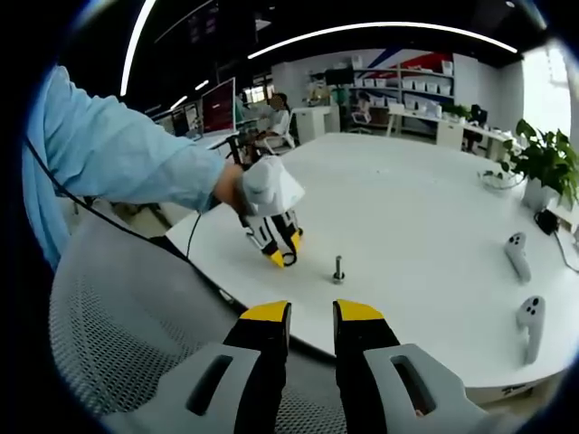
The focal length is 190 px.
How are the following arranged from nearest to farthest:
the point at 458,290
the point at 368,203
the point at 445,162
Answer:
1. the point at 458,290
2. the point at 368,203
3. the point at 445,162

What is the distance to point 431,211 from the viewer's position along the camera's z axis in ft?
1.39

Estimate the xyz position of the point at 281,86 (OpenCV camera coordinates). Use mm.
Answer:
(-695, -4190, 5033)

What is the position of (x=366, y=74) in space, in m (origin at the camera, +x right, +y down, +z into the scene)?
(1.857, -4.239, 4.272)

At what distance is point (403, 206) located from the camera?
457mm

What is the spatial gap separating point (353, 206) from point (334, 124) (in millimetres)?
4249

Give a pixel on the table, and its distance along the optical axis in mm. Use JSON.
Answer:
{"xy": [425, 217], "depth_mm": 409}

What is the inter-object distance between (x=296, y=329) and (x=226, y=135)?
2.573ft

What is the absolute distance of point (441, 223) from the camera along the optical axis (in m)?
0.38

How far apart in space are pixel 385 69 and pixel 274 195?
6048mm

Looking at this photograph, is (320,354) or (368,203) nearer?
(320,354)

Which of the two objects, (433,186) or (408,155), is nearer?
(433,186)

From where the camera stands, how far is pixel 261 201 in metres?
0.23

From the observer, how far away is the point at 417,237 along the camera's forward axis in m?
0.36

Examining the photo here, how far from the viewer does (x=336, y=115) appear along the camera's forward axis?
13.013 ft

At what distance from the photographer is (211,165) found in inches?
9.83

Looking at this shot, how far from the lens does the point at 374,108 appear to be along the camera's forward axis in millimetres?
4522

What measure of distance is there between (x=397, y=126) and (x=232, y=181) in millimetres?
5342

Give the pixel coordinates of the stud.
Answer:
[339,268]
